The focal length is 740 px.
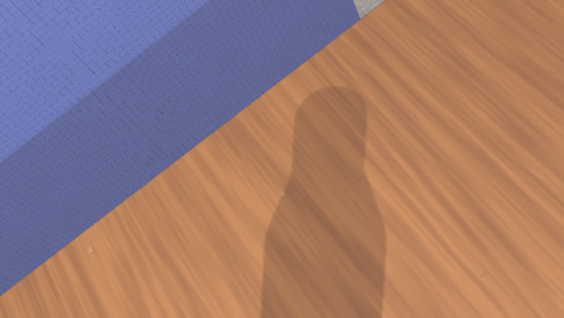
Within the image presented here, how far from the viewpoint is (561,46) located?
38.5 centimetres

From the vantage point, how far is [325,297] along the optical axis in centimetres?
36.6

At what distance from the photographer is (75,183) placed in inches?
34.84

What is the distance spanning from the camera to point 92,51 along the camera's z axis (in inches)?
29.76

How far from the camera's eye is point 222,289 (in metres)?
0.38

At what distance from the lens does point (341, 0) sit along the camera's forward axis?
92.2 cm

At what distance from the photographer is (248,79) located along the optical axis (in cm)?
92.8

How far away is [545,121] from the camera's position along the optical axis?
37.1 cm
